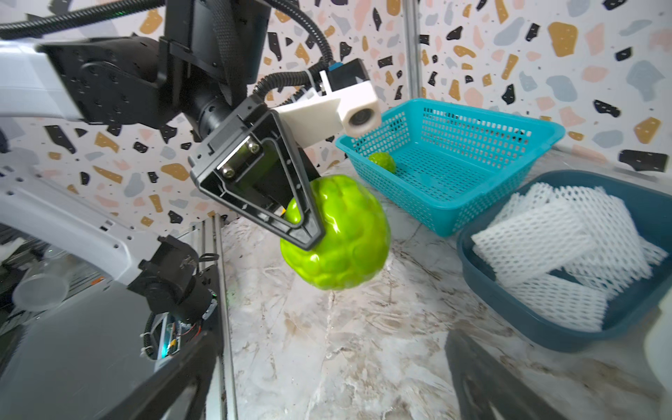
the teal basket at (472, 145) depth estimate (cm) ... 51.2
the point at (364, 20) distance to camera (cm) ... 63.7
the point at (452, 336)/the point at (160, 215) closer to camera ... point at (452, 336)
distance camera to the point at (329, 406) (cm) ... 28.6
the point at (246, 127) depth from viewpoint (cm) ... 14.5
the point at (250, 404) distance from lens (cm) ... 31.2
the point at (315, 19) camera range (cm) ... 59.4
